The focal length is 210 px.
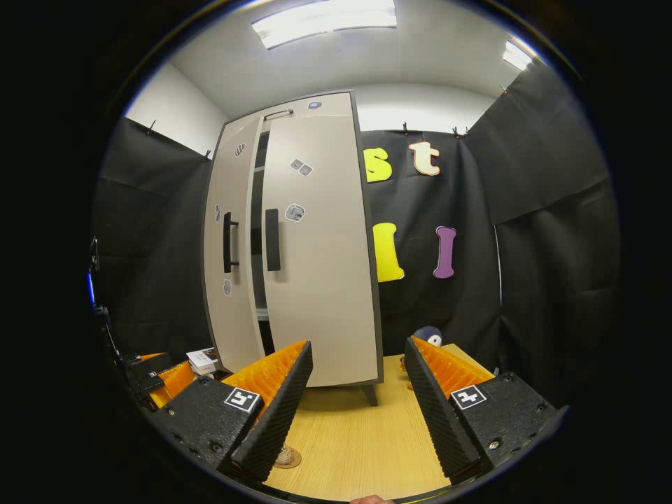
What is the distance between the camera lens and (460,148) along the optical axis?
0.97 m

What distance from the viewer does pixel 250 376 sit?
0.09 m

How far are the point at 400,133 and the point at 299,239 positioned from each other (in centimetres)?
111.9

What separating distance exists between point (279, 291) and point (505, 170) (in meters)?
1.14

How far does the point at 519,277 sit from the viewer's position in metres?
0.71

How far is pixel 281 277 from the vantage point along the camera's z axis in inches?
14.57

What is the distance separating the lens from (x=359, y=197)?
1.370 feet

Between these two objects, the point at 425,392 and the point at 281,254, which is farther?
the point at 281,254

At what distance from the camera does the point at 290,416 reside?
74mm

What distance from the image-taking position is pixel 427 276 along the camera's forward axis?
0.95 metres

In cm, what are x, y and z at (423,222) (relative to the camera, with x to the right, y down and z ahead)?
(42.4, -17.0, 97.4)

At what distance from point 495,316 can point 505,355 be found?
284 millimetres

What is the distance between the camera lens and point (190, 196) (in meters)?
0.93

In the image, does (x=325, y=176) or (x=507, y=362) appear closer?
(x=325, y=176)

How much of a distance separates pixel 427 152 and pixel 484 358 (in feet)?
4.69

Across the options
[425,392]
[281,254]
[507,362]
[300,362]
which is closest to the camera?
[425,392]

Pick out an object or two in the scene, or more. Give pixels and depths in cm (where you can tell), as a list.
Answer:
- cabinet [296, 246]: 38.3 cm
- coaster [288, 458]

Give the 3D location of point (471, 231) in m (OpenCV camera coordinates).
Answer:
(0.701, -0.140, 0.935)
